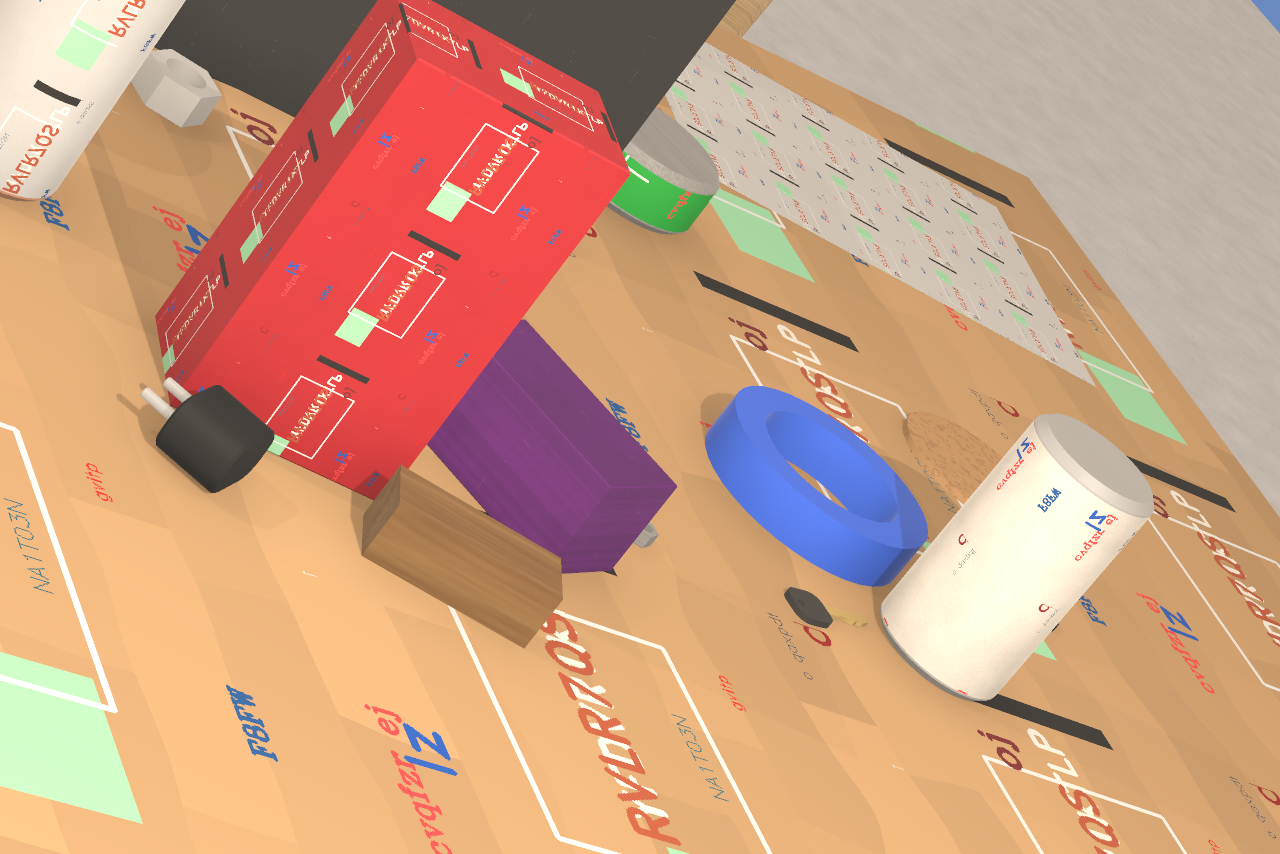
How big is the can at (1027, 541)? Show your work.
True size ≈ 13.3 cm
Opposite edges: (916, 671), (1112, 444)
Size in pixels = √((1112 - 916)² + (671 - 444)²) = 300 px
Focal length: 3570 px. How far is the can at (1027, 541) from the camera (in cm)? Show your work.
Distance = focal length × true size / size in pixels = 3570 × 13.3 / 300 = 158.3 cm
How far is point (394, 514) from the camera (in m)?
1.339
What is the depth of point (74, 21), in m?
1.358
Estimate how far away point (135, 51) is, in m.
1.377
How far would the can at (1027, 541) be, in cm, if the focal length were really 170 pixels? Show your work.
Distance = focal length × true size / size in pixels = 170 × 13.3 / 300 = 7.5 cm
